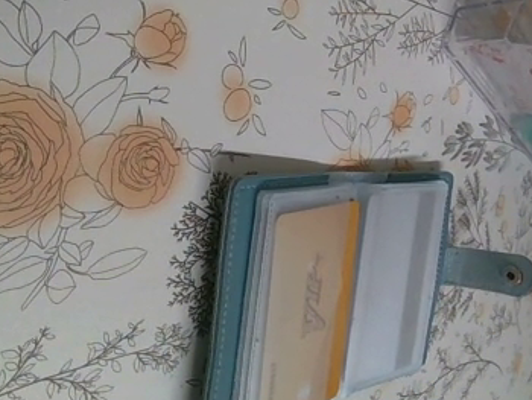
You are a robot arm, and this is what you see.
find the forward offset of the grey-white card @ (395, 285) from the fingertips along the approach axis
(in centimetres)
The approach depth from the fingertips to the grey-white card @ (395, 285) is about 14 centimetres.
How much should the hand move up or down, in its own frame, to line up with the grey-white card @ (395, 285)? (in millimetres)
The up/down offset of the grey-white card @ (395, 285) from the tool axis, in gripper coordinates, is 105 millimetres down.
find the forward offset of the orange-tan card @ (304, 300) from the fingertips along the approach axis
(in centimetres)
The approach depth from the fingertips to the orange-tan card @ (304, 300) is about 11 centimetres.
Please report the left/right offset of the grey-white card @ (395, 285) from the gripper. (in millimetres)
The left-right offset of the grey-white card @ (395, 285) with respect to the end effector is 65 millimetres right.
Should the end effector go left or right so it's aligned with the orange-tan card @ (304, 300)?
With the gripper as reference, the orange-tan card @ (304, 300) sits to the right.
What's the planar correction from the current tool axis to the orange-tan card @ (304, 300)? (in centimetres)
The alignment correction needed for the orange-tan card @ (304, 300) in the tool frame is 2 centimetres right and 8 centimetres down.
